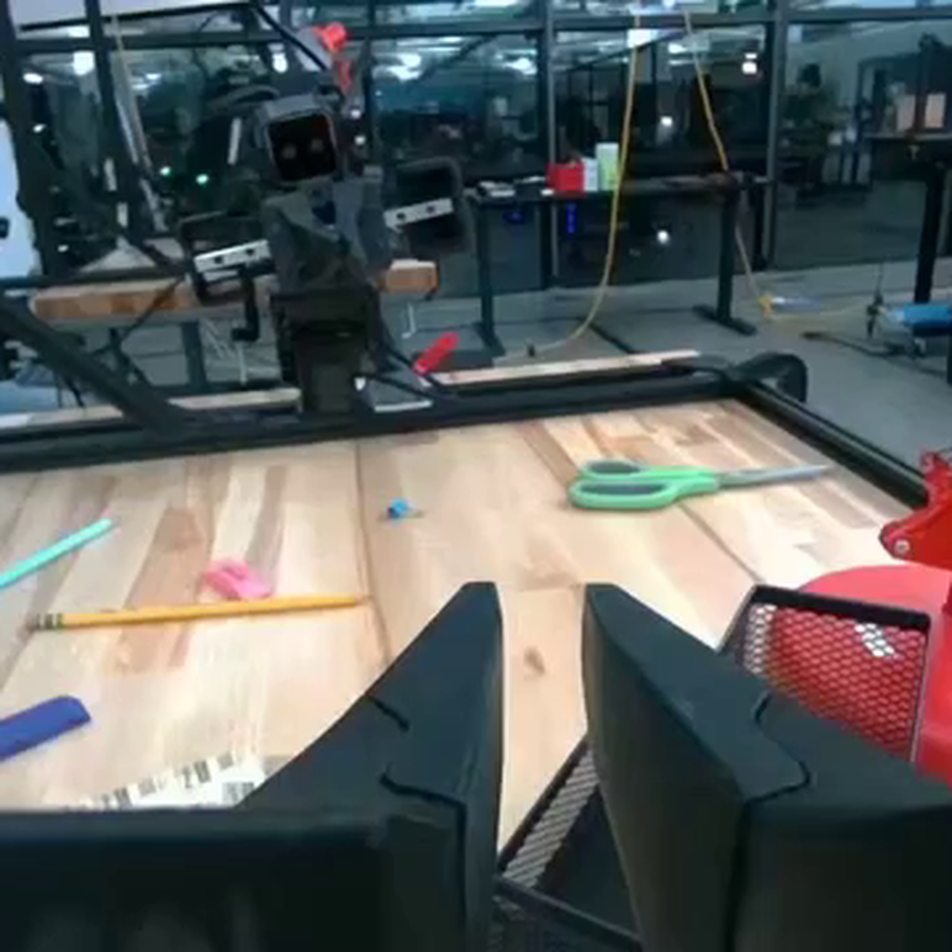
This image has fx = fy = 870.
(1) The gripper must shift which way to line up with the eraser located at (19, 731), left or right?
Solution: left
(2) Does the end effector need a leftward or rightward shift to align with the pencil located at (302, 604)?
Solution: That's left.
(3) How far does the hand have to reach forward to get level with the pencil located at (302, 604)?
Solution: 13.1 in.
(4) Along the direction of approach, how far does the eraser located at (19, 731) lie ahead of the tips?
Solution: About 8.6 in, forward only.
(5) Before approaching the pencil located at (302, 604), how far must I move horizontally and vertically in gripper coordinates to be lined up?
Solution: Go 4.3 in to the left and 7.2 in down.
